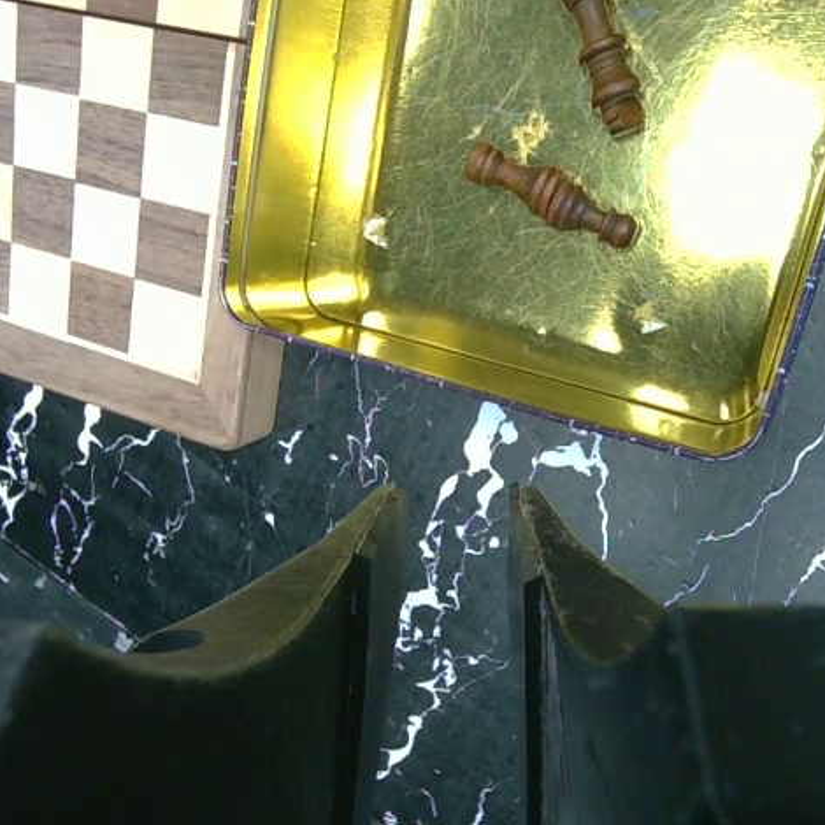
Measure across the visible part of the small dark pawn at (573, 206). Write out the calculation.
True size ≈ 5.8 cm
Edges: (473, 151), (632, 240)
Size in pixels = √((632 − 473)² + (240 − 151)²) = 182 px
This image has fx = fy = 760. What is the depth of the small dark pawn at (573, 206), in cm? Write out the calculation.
Depth = focal length × true size ÷ size in pixels = 760 × 5.8 ÷ 182 = 24.2 cm
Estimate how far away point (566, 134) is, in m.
0.25
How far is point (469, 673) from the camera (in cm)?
30.4
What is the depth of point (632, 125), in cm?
23.2
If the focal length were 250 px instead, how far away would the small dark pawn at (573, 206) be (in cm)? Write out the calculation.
Depth = focal length × true size ÷ size in pixels = 250 × 5.8 ÷ 182 = 8.0 cm
